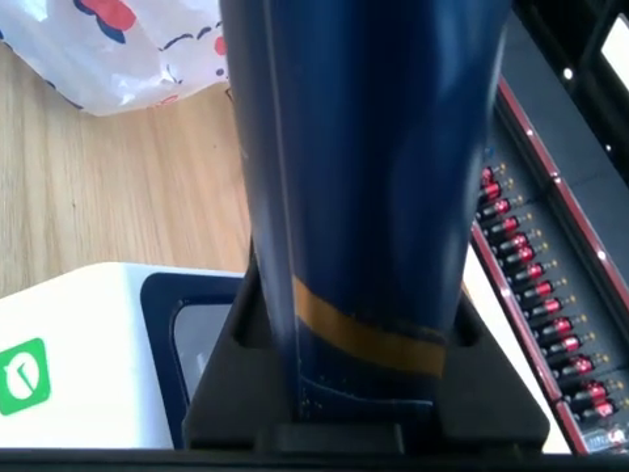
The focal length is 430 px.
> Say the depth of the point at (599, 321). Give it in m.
Roughly 1.692 m
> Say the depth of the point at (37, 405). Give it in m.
Roughly 0.109 m
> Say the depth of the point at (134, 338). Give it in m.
Roughly 0.113 m
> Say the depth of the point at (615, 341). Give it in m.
Roughly 1.670 m
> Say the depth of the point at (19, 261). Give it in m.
Roughly 0.160 m
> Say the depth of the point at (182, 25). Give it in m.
Roughly 0.203 m
